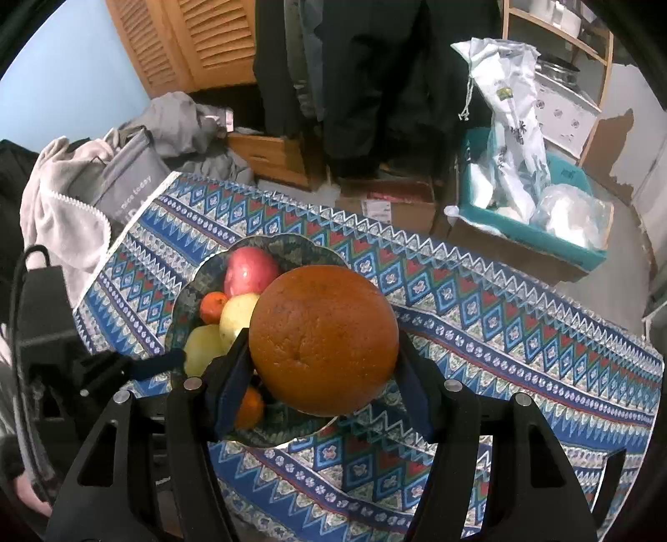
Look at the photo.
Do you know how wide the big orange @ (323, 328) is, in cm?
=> 5.7
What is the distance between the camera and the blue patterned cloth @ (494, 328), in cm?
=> 24.6
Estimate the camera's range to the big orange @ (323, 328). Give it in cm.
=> 8.4
